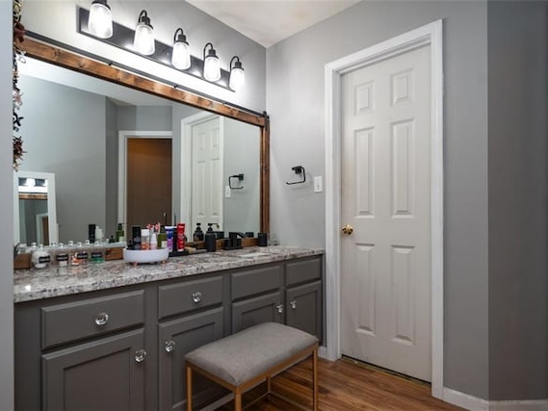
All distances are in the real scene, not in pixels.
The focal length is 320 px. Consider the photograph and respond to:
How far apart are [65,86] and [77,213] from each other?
669mm

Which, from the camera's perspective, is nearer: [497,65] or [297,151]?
[497,65]

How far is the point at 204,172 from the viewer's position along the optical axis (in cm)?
233

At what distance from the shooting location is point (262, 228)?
272cm

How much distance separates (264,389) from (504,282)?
1.50 metres

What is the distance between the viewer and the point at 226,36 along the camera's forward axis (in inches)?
97.4

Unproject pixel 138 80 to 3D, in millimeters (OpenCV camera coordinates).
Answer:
(-818, -753, 1914)

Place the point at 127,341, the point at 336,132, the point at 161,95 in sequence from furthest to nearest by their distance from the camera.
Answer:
the point at 336,132, the point at 161,95, the point at 127,341

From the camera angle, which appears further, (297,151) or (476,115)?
(297,151)

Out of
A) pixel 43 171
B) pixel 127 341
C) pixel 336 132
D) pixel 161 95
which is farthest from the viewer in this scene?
pixel 336 132

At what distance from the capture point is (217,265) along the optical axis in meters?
1.66

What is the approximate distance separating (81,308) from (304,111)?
6.63ft

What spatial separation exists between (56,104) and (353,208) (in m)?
1.95

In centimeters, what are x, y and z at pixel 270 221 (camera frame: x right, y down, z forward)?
(-4, 14, 277)

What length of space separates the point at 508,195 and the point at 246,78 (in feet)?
6.54

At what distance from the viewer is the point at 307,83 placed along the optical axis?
8.37ft

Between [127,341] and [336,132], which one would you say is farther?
[336,132]

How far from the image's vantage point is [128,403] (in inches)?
52.8

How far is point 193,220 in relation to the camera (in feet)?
7.39

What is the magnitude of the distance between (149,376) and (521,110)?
2301 millimetres

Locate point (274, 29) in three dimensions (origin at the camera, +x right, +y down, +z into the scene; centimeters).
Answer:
(0, -141, 256)

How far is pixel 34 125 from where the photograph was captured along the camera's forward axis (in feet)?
5.07

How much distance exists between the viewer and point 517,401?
174 cm
